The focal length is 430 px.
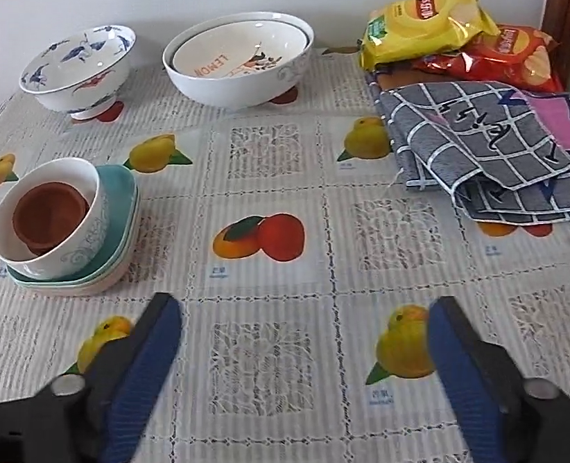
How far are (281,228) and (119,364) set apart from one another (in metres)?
0.32

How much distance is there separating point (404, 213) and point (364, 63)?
0.24 metres

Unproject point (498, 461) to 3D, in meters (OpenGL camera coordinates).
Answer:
(0.038, -0.043, -0.063)

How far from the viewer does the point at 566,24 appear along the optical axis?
54.0 centimetres

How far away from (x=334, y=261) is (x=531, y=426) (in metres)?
0.30

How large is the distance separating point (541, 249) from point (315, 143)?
0.27 meters

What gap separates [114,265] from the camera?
343mm

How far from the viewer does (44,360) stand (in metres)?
0.32

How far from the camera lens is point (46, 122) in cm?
55.4

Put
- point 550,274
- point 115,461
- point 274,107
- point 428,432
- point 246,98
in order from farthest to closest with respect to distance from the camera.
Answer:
1. point 274,107
2. point 246,98
3. point 550,274
4. point 428,432
5. point 115,461

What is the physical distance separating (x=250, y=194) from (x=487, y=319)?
252 millimetres

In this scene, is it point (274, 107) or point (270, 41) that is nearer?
point (274, 107)

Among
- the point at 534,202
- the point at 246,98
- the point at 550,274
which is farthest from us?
the point at 246,98

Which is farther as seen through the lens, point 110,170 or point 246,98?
point 246,98

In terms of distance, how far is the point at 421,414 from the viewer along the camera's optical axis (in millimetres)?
277

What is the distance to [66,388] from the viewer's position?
7.5 cm

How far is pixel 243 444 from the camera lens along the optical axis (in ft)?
0.91

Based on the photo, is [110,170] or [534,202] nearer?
[534,202]

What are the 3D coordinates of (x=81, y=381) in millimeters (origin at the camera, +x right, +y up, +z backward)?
(-42, -31, -77)

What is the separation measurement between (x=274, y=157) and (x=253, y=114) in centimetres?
8.5

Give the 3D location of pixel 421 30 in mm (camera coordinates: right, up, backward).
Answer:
(170, 249, -473)

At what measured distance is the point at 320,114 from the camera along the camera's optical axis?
502 mm

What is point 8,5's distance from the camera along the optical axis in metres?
0.53
